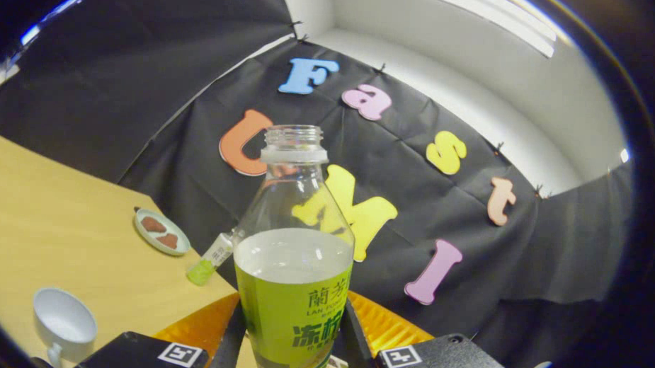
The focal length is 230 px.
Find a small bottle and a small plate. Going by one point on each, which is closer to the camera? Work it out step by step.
Small bottle: at (292, 238), depth ≈ 9.9 cm
Small plate: at (144, 214), depth ≈ 63.3 cm
Depths: 9.9 < 63.3
Answer: small bottle
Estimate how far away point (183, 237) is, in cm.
70.7
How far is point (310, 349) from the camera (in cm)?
10.7
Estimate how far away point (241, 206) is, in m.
0.83
